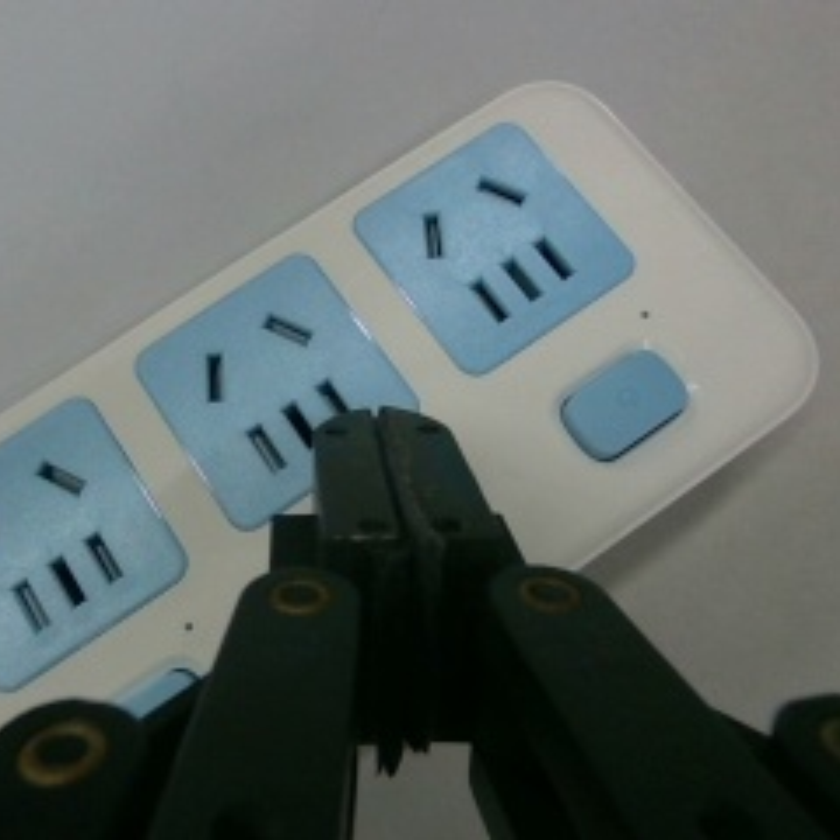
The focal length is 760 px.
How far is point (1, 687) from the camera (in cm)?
11.0
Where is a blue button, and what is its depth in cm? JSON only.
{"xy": [628, 400], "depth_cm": 11.4}
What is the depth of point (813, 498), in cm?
14.0
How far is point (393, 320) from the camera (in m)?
0.121
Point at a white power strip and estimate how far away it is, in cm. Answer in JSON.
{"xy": [698, 285], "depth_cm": 12.0}
